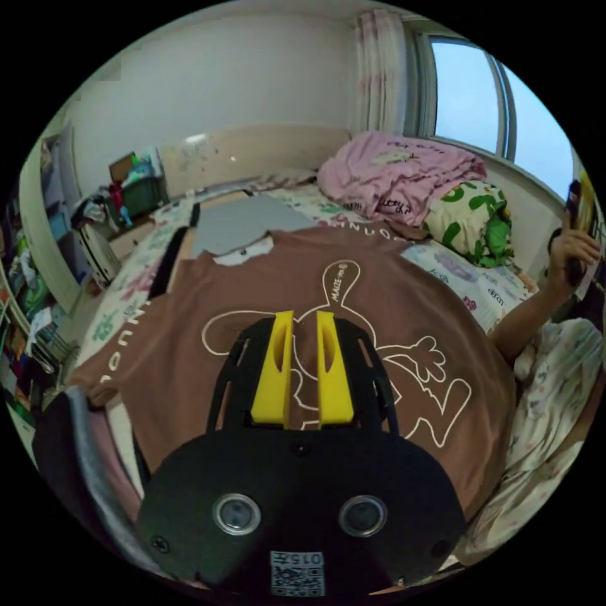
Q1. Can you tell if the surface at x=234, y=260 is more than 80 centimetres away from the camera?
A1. no

